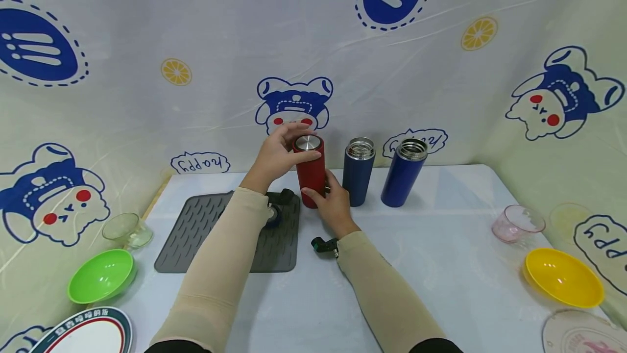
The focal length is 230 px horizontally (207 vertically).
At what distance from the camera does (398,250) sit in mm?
518

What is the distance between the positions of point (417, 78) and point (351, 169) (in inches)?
10.90

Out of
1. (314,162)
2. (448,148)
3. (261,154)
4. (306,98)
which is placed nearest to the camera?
(261,154)

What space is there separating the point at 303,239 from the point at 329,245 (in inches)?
3.38

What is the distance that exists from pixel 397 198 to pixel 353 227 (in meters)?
0.17

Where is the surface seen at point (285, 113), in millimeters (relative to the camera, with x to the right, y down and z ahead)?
(-74, -173, 578)

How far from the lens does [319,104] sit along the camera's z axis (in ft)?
1.85

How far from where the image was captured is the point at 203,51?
46.6 centimetres

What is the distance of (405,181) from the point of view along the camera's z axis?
534 millimetres

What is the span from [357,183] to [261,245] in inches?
10.92

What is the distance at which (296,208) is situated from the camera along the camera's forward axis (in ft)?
2.00

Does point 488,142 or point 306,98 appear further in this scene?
point 488,142

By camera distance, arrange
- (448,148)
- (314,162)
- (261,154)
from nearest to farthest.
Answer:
(261,154) < (314,162) < (448,148)

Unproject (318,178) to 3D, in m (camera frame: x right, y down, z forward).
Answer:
(0.007, 0.006, 0.532)

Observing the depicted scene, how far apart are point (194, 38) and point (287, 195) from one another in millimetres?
388

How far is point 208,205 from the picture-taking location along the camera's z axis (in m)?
0.63

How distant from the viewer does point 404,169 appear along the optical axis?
20.00 inches

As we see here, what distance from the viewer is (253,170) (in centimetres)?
42.5

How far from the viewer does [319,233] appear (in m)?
0.56

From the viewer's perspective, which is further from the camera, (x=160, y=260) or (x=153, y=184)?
(x=153, y=184)

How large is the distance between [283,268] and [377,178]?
14.74 inches

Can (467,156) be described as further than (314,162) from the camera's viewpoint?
Yes

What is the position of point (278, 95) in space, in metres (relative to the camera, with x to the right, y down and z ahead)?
(-0.087, -0.208, 0.539)
